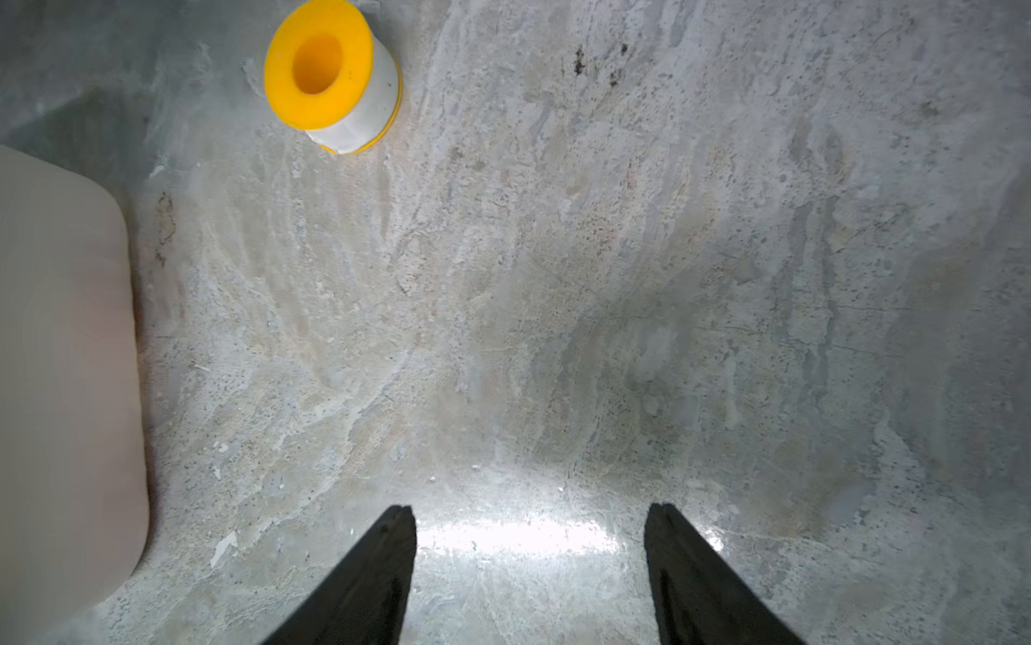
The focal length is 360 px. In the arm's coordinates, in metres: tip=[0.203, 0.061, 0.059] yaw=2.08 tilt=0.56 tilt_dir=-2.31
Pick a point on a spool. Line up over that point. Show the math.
Spool: pixel (331, 70)
Going straight down, the gripper lands at: (550, 461)
Offset right in the image ≈ -0.106 m
Offset up in the image ≈ 0.166 m
Image right, in the arm's axes = (cos(yaw), sin(yaw)) = (cos(2.08), sin(2.08)) = (-0.487, 0.873)
Image up, in the arm's axes = (-sin(yaw), cos(yaw)) = (-0.873, -0.487)
Move = offset right × image right + offset up × image up = -0.106 × (-0.487, 0.873) + 0.166 × (-0.873, -0.487) = (-0.093, -0.173) m
Goal = tip + move = (0.203, 0.061) + (-0.093, -0.173) = (0.110, -0.112) m
Distance to move = √((-0.093)² + (-0.173)²) = 0.196 m
Lined up already (within 0.02 m)? 0.196 ≥ 0.02, so no
